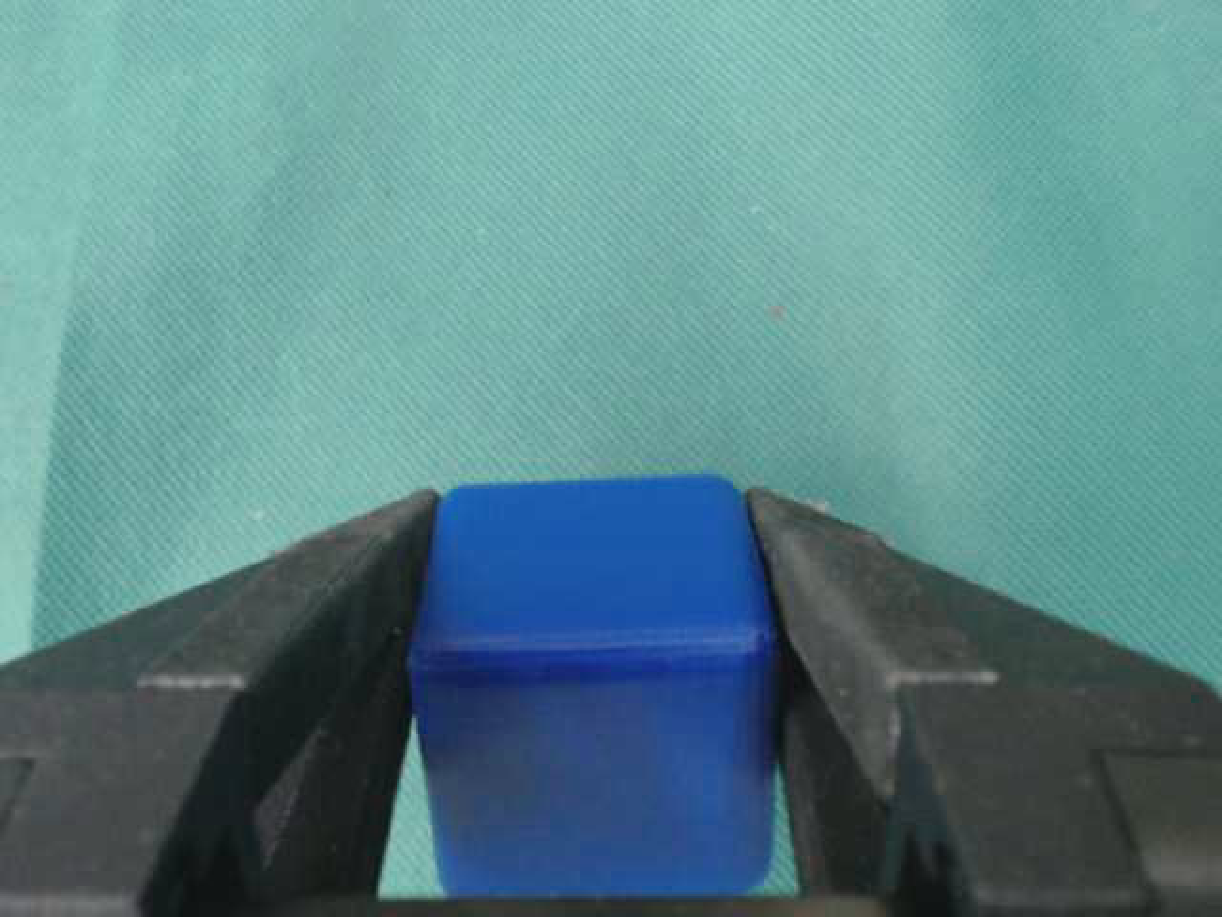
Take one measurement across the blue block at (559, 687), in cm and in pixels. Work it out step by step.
Actual size ≈ 3.6 cm
Edge pixels: (413, 690), (774, 683)
Size in the image = √((774 - 413)² + (690 - 683)²) = 361 px
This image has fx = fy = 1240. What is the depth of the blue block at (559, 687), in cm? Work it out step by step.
Depth = focal length · actual size / size in the image = 1240 · 3.6 / 361 = 12.4 cm
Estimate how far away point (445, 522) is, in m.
0.14
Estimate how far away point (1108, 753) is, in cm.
8.1
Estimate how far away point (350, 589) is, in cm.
11.4
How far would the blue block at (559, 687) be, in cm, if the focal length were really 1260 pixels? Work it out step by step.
Depth = focal length · actual size / size in the image = 1260 · 3.6 / 361 = 12.6 cm
